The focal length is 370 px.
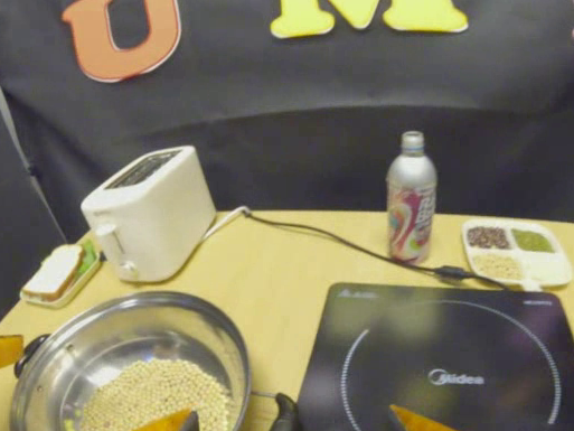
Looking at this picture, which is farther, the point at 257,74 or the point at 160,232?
the point at 257,74

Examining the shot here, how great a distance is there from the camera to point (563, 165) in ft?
1.876

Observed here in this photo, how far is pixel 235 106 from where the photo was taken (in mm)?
696

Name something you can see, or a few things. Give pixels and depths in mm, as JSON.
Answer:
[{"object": "pot", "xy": [130, 378], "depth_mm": 341}, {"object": "cooktop", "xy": [450, 394], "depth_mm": 249}]

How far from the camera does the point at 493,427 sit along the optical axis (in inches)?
8.25

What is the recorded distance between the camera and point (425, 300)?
359 mm

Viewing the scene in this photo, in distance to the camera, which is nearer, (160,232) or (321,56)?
(160,232)

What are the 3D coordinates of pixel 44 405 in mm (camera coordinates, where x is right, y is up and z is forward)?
(-264, -216, 273)

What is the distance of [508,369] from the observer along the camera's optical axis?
257 millimetres

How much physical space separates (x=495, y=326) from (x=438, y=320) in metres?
0.062

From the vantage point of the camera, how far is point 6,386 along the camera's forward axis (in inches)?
15.09

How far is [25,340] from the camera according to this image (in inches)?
17.66

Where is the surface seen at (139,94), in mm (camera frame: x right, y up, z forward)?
(-311, 310, 704)

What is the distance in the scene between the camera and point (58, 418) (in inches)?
10.77

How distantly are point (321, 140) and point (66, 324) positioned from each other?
1.855 feet

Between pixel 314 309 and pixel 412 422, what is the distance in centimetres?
33.1

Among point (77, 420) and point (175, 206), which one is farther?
point (175, 206)

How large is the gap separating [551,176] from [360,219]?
423 mm
